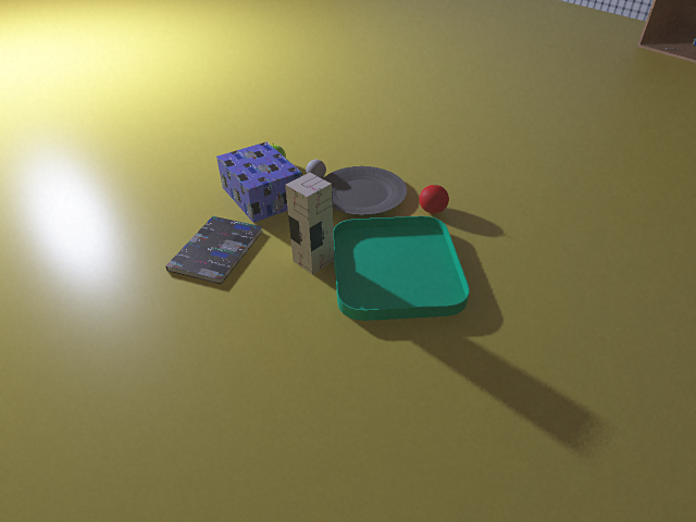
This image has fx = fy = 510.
Question: How far does the camera sit from point (455, 266)? In cm, please.
Answer: 115.2

Question: What's farther from the viewpoint: the tray at (397, 269) or the plate at (365, 189)?
Answer: plate

Question: depth of the box at (311, 222)
In cm, please.
Answer: 105.0

Question: Is point (123, 168) nearer to the point the photo was taken from than point (408, 305)? Reply YES or NO.
Answer: NO.

